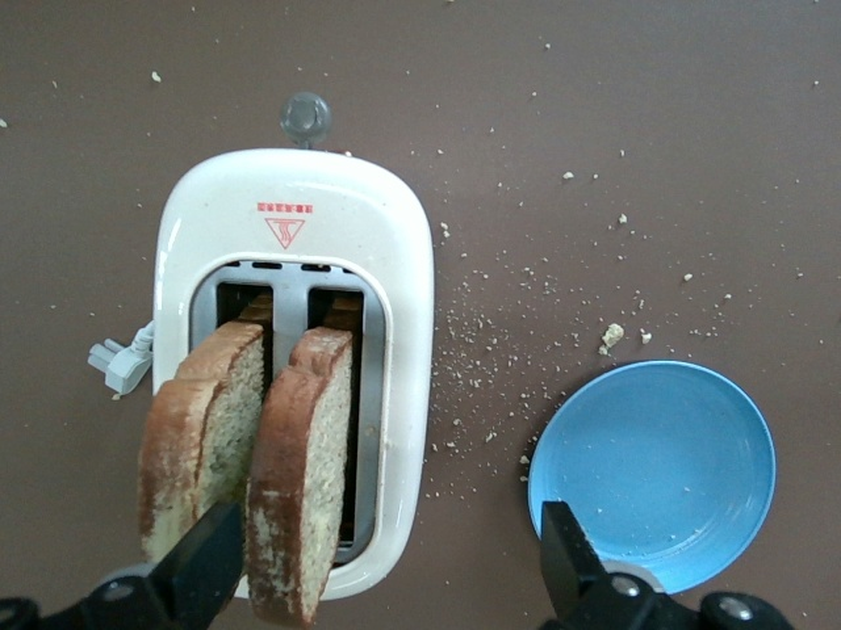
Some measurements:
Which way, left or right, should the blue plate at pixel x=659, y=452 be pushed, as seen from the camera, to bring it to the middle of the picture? left
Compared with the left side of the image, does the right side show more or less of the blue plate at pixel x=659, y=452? more
